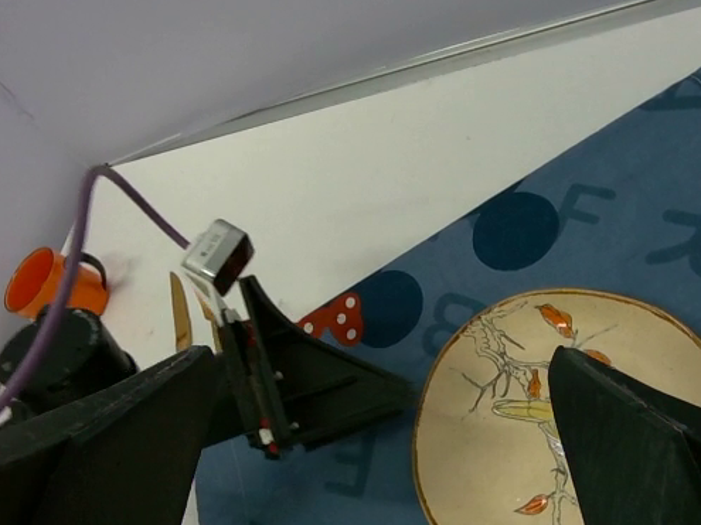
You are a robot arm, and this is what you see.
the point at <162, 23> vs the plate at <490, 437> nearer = The plate at <490, 437>.
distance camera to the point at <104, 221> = 84.0 centimeters.
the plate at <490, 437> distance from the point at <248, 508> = 21.9 centimeters.
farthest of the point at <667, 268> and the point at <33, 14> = The point at <33, 14>.
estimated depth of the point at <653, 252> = 37.7 centimeters.
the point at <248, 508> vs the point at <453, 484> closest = The point at <453, 484>.
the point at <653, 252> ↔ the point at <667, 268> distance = 1.5 centimeters.
